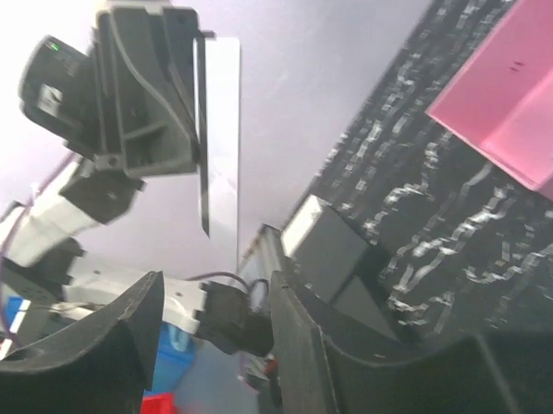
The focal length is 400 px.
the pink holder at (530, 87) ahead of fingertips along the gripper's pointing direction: 26.4 centimetres.
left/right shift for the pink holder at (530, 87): Right 30.4 centimetres.
